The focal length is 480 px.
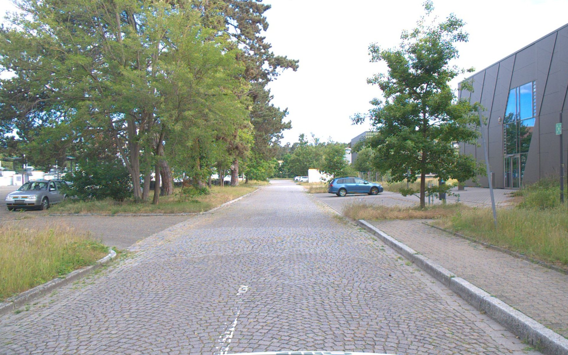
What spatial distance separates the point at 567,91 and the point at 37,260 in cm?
3110

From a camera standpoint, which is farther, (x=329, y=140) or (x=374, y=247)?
(x=329, y=140)

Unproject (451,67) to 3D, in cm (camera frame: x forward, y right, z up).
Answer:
(1833, 627, 390)

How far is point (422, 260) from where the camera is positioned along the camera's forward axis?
8.73 m

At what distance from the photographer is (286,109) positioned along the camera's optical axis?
60.0m

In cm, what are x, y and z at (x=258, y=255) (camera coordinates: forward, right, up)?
(955, -60, -154)

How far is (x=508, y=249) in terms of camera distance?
29.2ft

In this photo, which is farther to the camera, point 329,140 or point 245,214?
point 329,140

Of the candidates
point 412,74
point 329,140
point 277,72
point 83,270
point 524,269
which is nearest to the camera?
point 524,269

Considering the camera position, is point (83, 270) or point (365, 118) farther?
point (365, 118)

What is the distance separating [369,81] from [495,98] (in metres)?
24.6

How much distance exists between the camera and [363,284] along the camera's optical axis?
7068 mm

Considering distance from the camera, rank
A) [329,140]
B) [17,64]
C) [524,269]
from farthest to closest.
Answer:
[329,140] → [17,64] → [524,269]

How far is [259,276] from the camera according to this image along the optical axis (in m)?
7.23

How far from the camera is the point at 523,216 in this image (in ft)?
35.8

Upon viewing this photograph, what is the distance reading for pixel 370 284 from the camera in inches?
278

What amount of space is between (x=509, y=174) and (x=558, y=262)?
34.2 meters

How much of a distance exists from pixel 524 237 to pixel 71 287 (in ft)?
26.9

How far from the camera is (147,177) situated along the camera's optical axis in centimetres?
2359

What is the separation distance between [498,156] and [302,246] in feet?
109

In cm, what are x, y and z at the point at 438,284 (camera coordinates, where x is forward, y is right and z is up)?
(722, 226, -158)

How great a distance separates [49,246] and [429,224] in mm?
9819

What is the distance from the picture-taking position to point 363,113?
18.5 m
